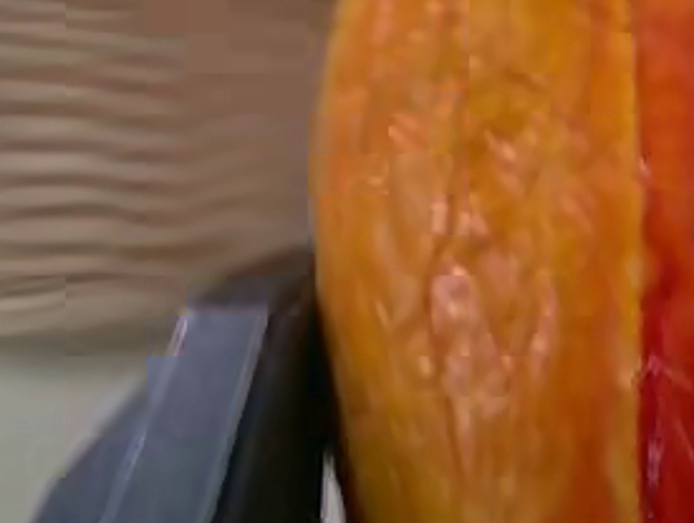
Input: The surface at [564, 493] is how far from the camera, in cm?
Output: The camera is 6.3 centimetres from the surface at [564, 493].
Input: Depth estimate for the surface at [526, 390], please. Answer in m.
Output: I'd estimate 0.064 metres.
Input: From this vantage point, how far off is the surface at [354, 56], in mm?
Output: About 79 millimetres from the camera.
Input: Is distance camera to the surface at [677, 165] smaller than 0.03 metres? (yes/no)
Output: no
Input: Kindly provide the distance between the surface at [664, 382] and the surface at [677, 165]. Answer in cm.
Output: The distance is about 1.5 centimetres.
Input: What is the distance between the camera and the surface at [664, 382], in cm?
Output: It's about 6.4 centimetres away.
